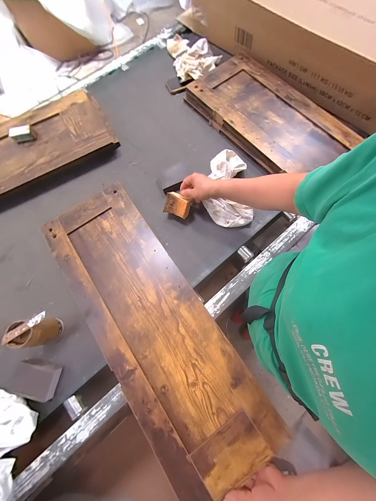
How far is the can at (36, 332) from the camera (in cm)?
45.3
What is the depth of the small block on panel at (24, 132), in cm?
60.2
